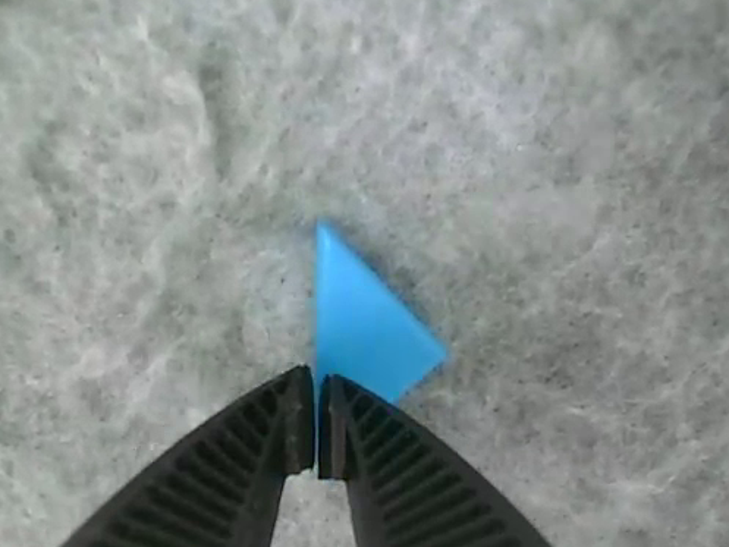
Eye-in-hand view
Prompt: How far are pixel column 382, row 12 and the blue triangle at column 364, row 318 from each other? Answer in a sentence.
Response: The blue triangle at column 364, row 318 lies at a distance from pixel column 382, row 12 of about 5.4 cm.

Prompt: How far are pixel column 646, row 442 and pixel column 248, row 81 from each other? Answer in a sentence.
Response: Pixel column 248, row 81 lies at a distance from pixel column 646, row 442 of about 10.9 cm.

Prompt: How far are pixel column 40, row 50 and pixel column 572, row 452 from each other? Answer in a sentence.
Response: Pixel column 572, row 452 lies at a distance from pixel column 40, row 50 of about 12.6 cm.

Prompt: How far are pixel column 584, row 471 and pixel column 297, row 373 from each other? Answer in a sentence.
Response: Pixel column 297, row 373 lies at a distance from pixel column 584, row 471 of about 6.7 cm.

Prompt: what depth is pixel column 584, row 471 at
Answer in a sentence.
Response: The camera sees pixel column 584, row 471 at a depth of 14.1 cm.

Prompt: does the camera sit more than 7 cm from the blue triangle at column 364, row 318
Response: Yes

